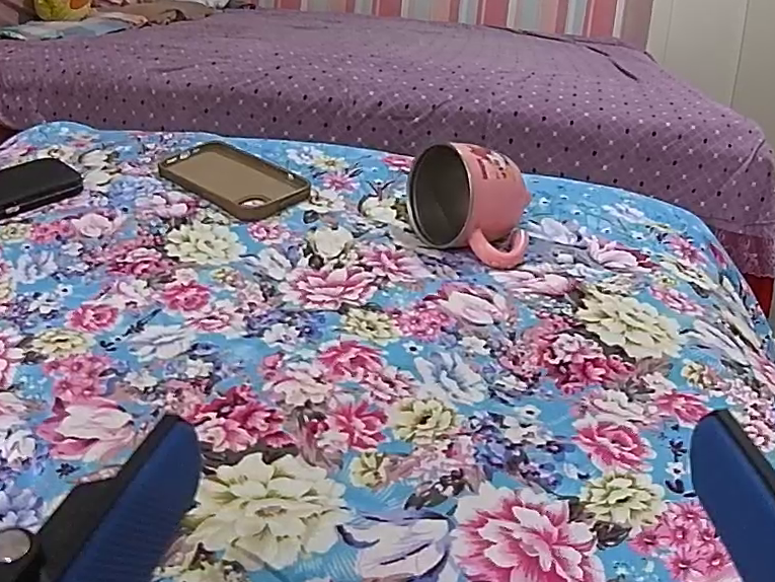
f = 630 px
> Sharing only one half of the picture, right or left, which half would mostly leave out the brown phone case at (245, 186)?
right
> To look directly at the brown phone case at (245, 186), should a person facing the camera head-on turn left or right?
right
